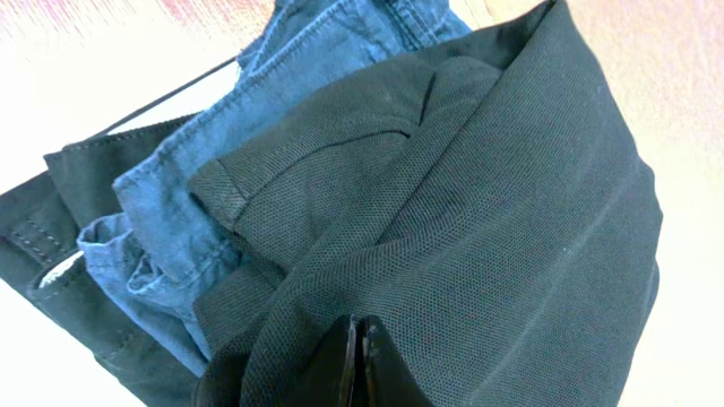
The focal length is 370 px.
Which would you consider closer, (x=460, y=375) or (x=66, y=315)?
(x=460, y=375)

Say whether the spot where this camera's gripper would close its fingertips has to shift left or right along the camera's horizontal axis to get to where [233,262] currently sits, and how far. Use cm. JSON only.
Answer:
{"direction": "left", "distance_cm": 4.3}

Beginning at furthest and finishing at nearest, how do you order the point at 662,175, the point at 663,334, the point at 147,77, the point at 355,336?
the point at 663,334, the point at 662,175, the point at 147,77, the point at 355,336

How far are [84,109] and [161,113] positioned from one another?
36 millimetres

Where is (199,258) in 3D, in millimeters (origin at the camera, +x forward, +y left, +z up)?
(119, 53, -17)

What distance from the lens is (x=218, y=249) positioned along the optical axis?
0.122 meters

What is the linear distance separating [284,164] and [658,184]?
366 mm

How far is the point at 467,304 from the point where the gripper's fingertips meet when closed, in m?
0.038

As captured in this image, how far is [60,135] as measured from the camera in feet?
0.613

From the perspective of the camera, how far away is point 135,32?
0.207 m

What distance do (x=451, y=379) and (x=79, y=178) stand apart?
148mm

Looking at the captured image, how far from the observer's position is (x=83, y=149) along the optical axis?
136 mm

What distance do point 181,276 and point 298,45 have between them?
9.9 cm

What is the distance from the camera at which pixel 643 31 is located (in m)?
0.279

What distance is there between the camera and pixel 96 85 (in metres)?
0.196

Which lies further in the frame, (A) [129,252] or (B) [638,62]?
(B) [638,62]

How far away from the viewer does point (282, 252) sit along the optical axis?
115mm

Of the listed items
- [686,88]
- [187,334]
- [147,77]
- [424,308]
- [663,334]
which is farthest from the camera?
[663,334]

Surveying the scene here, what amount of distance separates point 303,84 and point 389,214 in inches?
2.85

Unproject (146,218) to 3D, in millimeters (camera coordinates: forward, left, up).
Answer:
(110, 65, -4)

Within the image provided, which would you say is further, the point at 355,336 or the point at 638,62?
the point at 638,62

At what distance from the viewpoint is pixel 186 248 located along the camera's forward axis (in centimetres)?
11.6

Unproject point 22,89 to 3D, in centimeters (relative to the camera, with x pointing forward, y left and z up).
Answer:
(18.2, 17.0, 5.7)

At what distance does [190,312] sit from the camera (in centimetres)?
11.9

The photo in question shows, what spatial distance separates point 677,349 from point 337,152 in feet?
1.670

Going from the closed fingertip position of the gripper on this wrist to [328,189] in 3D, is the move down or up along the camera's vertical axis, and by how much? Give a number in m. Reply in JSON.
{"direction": "up", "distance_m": 0.039}

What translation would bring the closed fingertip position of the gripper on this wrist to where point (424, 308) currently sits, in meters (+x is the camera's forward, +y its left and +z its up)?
(0.012, -0.019, 0.004)
